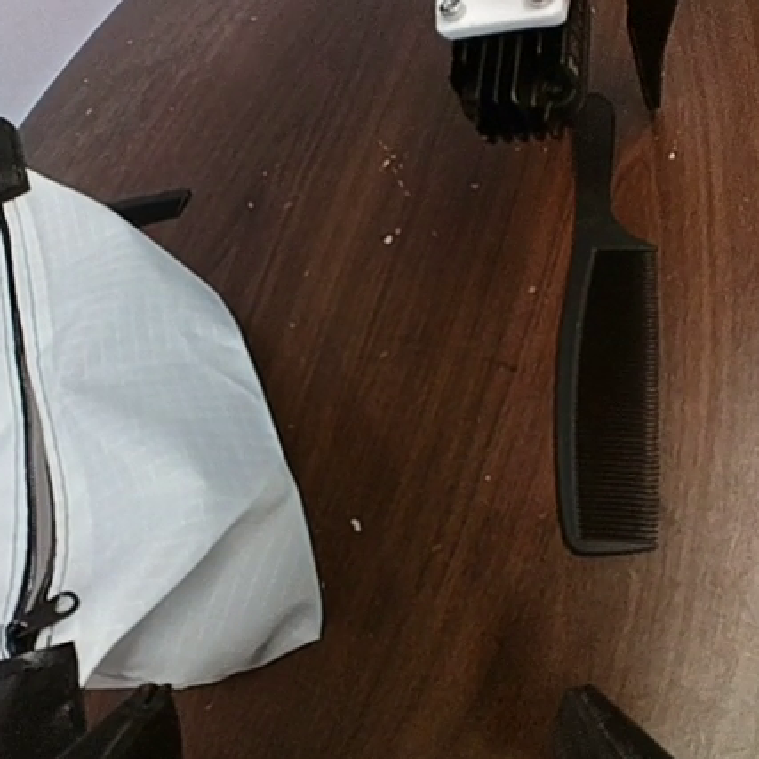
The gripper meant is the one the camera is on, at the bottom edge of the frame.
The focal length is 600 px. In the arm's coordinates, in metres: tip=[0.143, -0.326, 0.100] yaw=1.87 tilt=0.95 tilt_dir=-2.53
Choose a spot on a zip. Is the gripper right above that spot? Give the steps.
Zip: pixel (38, 612)
Going straight down, the gripper lands at: (476, 707)
Error right in the picture: about -0.079 m
Error up in the picture: about 0.017 m
Picture right, in the arm's axes = (cos(yaw), sin(yaw)) = (cos(1.87), sin(1.87)) = (-0.295, 0.956)
Picture up, in the arm's axes = (-sin(yaw), cos(yaw)) = (-0.956, -0.295)
Move = error right * picture right + error up * picture up = -0.079 * (-0.295, 0.956) + 0.017 * (-0.956, -0.295) = (0.007, -0.081) m
Goal = tip + move = (0.143, -0.326) + (0.007, -0.081) = (0.150, -0.407) m
Distance to move = sqrt(0.007^2 + (-0.081)^2) = 0.081 m
Lined up (within 0.02 m)? 0.081 >= 0.02, so no
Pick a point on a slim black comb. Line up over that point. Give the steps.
Slim black comb: pixel (607, 452)
Going straight down, the gripper lands at: (476, 707)
Error right in the picture: about 0.048 m
Error up in the picture: about 0.076 m
Picture right, in the arm's axes = (cos(yaw), sin(yaw)) = (cos(1.87), sin(1.87)) = (-0.295, 0.956)
Picture up, in the arm's axes = (-sin(yaw), cos(yaw)) = (-0.956, -0.295)
Move = error right * picture right + error up * picture up = 0.048 * (-0.295, 0.956) + 0.076 * (-0.956, -0.295) = (-0.087, 0.023) m
Goal = tip + move = (0.143, -0.326) + (-0.087, 0.023) = (0.056, -0.303) m
Distance to move = sqrt((-0.087)^2 + 0.023^2) = 0.090 m
Lined up already (within 0.02 m)? 0.090 >= 0.02, so no
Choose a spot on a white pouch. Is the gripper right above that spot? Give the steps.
White pouch: pixel (134, 532)
Going straight down, the gripper lands at: (476, 707)
Error right in the picture: about -0.071 m
Error up in the picture: about 0.043 m
Picture right, in the arm's axes = (cos(yaw), sin(yaw)) = (cos(1.87), sin(1.87)) = (-0.295, 0.956)
Picture up, in the arm's axes = (-sin(yaw), cos(yaw)) = (-0.956, -0.295)
Move = error right * picture right + error up * picture up = -0.071 * (-0.295, 0.956) + 0.043 * (-0.956, -0.295) = (-0.020, -0.081) m
Goal = tip + move = (0.143, -0.326) + (-0.020, -0.081) = (0.123, -0.407) m
Distance to move = sqrt((-0.020)^2 + (-0.081)^2) = 0.083 m
Lined up (within 0.02 m)? 0.083 >= 0.02, so no
